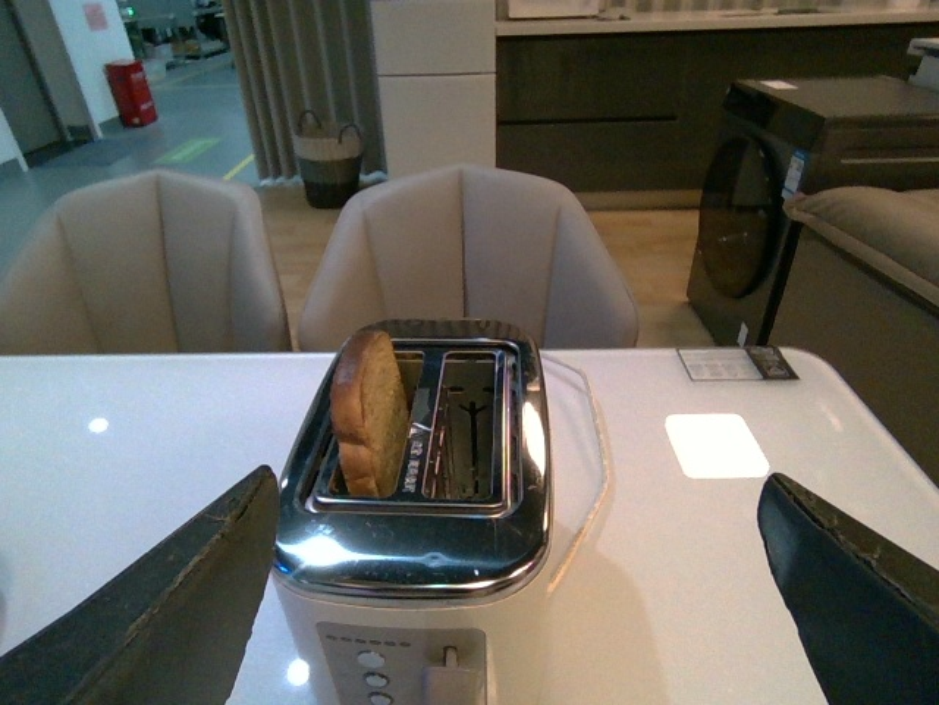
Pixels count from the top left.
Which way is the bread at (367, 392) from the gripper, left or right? Left.
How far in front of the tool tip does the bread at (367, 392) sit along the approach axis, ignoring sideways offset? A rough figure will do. Approx. 21 cm.
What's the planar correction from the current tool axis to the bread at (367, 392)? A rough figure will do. 7 cm left, then 12 cm down.
